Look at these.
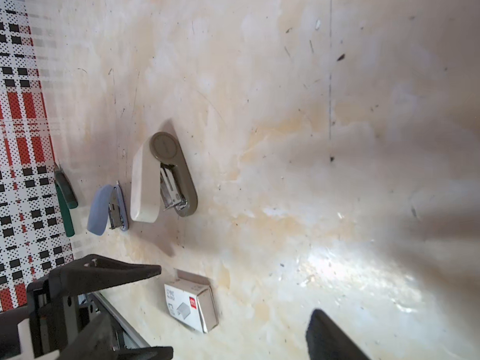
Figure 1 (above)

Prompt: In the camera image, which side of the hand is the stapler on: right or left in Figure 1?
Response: left

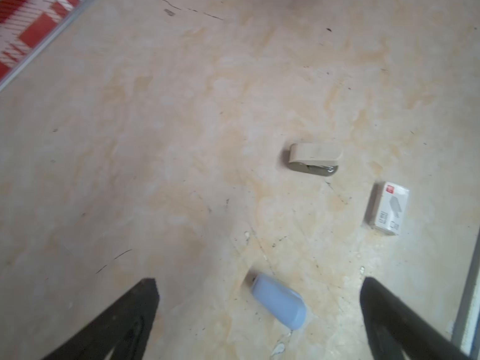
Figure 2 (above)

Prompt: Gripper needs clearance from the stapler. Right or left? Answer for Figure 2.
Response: left

